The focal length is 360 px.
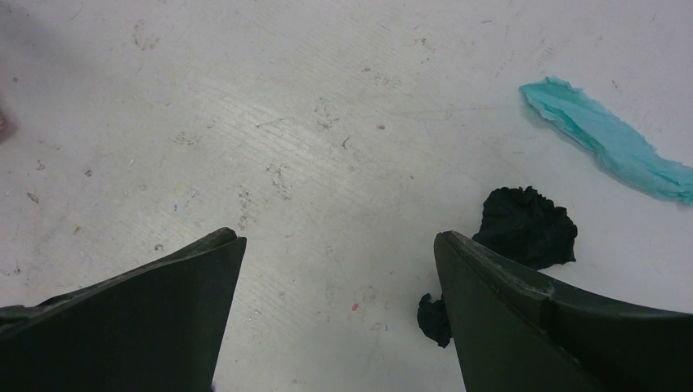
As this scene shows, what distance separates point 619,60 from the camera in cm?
26.4

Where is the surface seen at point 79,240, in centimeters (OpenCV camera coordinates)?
(-19.4, 3.3, 25.8)

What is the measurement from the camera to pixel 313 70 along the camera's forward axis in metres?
0.27

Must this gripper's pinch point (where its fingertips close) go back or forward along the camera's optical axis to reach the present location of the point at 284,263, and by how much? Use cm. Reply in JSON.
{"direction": "forward", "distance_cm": 10.5}

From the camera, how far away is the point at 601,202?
255 millimetres

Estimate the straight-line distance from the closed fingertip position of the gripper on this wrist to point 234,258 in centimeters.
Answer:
4.2

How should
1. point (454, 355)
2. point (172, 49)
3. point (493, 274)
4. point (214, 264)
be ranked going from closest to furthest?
point (493, 274) < point (214, 264) < point (454, 355) < point (172, 49)

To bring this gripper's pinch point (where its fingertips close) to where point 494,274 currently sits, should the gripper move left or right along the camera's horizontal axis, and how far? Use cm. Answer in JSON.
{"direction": "right", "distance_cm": 4.3}

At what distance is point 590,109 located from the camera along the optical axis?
0.25 m

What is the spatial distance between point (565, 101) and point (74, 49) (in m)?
0.37

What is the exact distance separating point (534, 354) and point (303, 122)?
22.0cm

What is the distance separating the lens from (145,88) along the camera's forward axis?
26.7 centimetres

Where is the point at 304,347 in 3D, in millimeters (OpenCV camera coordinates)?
(-28, 107, 249)

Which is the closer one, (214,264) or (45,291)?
(214,264)

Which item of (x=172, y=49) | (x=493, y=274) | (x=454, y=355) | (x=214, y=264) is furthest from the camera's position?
(x=172, y=49)

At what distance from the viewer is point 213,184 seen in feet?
0.85

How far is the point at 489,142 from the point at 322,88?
129 millimetres

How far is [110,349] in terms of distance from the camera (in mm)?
65

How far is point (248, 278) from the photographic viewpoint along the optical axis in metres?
0.25

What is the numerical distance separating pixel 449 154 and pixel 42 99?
0.31 m

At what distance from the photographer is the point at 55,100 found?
26.7cm

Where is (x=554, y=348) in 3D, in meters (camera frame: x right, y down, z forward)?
(0.041, 0.029, 0.068)

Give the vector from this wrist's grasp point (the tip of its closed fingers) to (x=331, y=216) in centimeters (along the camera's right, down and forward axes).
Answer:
(-0.6, -0.3, 10.8)

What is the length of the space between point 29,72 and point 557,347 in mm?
368

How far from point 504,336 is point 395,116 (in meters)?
0.20

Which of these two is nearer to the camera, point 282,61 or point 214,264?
point 214,264
